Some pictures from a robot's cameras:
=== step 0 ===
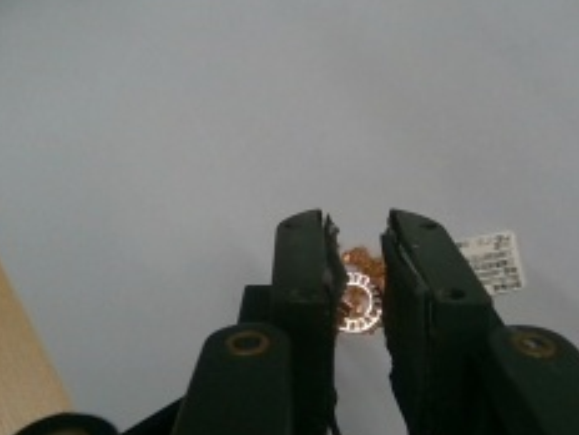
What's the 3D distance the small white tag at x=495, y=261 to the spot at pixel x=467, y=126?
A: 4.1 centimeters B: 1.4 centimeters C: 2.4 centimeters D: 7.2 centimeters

A: 4.1 centimeters

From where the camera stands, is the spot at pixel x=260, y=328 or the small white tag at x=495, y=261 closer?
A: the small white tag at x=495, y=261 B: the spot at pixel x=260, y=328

B: the spot at pixel x=260, y=328

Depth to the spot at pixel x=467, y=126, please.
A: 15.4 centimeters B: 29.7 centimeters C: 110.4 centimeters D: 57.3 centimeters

A: 15.4 centimeters

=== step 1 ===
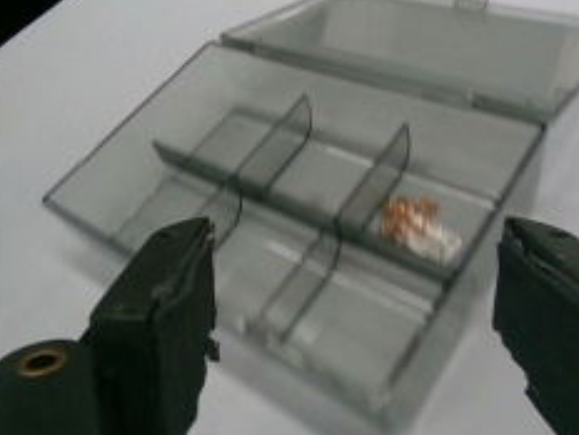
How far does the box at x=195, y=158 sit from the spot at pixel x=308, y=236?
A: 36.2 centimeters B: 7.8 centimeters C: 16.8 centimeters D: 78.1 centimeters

B: 7.8 centimeters

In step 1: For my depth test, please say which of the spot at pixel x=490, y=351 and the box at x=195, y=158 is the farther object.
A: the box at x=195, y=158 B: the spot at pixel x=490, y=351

A: the box at x=195, y=158

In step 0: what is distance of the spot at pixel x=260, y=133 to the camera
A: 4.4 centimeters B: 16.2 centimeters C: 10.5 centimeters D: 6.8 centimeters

B: 16.2 centimeters

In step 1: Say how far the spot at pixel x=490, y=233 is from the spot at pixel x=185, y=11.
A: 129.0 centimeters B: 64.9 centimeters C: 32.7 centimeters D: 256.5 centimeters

C: 32.7 centimeters

